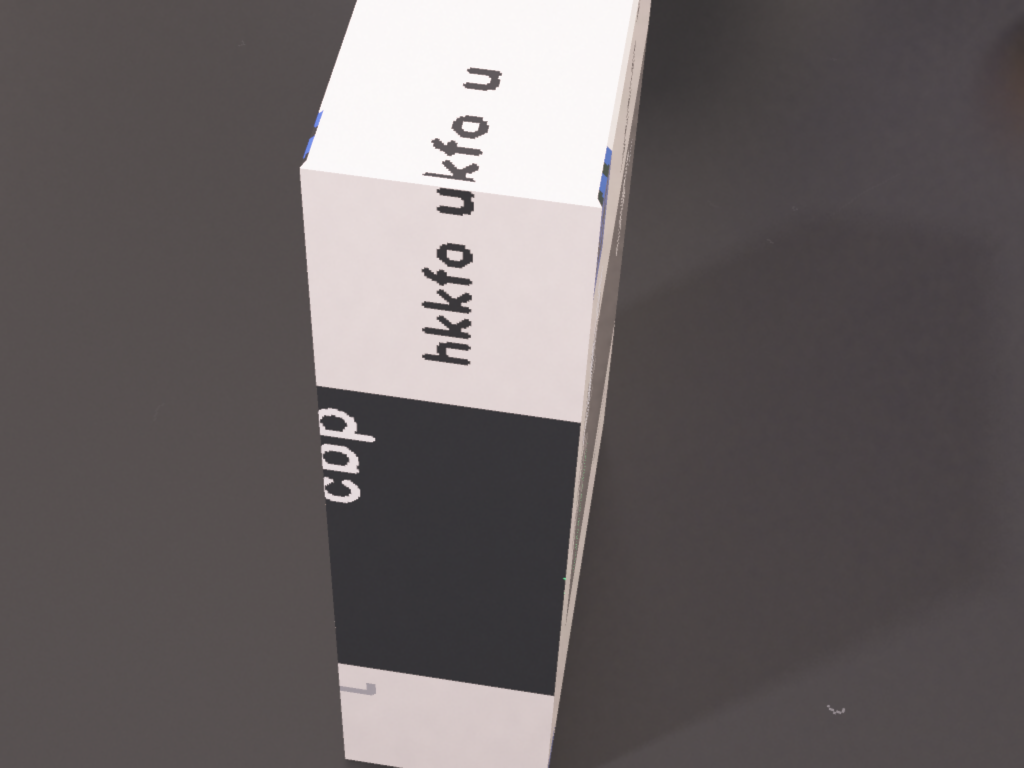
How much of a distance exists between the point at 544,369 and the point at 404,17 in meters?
0.054

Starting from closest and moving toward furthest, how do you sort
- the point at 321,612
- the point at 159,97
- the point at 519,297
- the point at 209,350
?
the point at 519,297
the point at 321,612
the point at 209,350
the point at 159,97

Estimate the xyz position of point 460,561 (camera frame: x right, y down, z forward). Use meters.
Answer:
(-0.009, 0.030, 0.300)

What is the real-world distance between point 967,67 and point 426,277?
302 millimetres

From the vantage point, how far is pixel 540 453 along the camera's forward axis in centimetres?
27.5

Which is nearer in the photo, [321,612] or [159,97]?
[321,612]

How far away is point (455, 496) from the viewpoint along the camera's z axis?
286 mm

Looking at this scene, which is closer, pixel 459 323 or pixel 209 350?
pixel 459 323

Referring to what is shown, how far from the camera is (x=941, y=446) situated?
1.366 ft

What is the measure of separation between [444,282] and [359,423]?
3.6 cm

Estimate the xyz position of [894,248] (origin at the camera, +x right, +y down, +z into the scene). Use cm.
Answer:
(9.8, -3.5, 45.8)

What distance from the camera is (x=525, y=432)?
271 mm

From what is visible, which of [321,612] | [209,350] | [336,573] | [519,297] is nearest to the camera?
[519,297]

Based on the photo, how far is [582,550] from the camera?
386 millimetres

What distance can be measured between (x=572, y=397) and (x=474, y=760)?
0.372 feet

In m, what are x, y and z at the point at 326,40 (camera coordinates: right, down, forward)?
(-0.052, -0.097, 0.505)

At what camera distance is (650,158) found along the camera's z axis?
1.566ft

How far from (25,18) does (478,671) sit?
0.895 ft

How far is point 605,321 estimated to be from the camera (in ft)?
1.051

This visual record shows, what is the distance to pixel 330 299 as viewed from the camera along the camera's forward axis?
0.256 m

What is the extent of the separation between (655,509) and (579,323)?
0.513ft

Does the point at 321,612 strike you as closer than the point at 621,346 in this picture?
Yes

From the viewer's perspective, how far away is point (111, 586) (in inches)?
15.10
